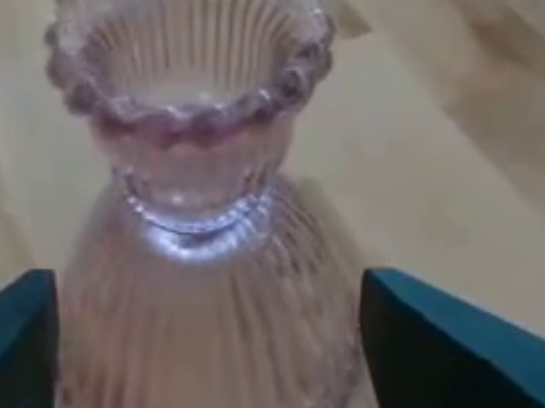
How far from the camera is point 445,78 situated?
0.730ft

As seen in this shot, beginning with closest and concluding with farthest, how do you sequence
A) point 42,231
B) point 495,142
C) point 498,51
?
point 42,231
point 495,142
point 498,51

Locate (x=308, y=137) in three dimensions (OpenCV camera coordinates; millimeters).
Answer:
(9, -18, 207)

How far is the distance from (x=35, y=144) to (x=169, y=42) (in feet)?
0.352

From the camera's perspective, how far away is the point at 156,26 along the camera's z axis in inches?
4.14

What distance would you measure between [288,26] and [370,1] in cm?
15.1

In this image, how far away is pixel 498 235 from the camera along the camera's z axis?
18.9cm

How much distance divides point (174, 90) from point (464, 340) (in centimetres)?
5.4

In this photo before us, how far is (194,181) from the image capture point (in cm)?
10.1

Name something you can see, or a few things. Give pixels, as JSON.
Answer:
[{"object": "pink glass holder", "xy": [201, 222]}]

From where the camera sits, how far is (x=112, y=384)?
0.449ft

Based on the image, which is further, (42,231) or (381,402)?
(42,231)

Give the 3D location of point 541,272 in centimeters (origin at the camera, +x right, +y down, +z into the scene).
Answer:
(6.1, 1.6, 18.4)

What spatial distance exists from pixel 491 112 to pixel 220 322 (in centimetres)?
12.1

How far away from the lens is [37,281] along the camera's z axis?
9.6 cm

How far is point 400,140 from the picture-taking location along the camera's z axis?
0.681ft

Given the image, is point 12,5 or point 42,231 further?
point 12,5

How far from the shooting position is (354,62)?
0.225 meters
